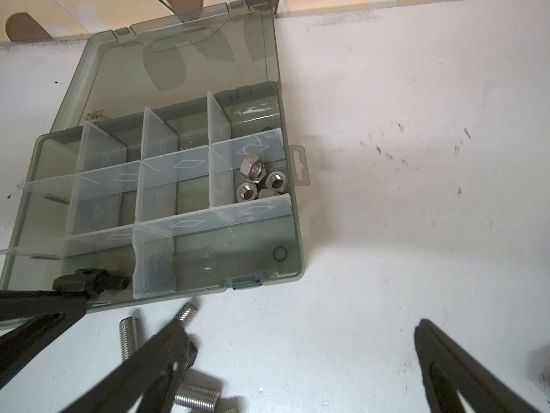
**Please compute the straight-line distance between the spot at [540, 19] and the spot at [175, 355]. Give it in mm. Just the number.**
498

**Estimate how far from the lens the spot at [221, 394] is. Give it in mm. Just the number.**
222

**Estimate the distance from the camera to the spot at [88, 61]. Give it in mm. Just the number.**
404

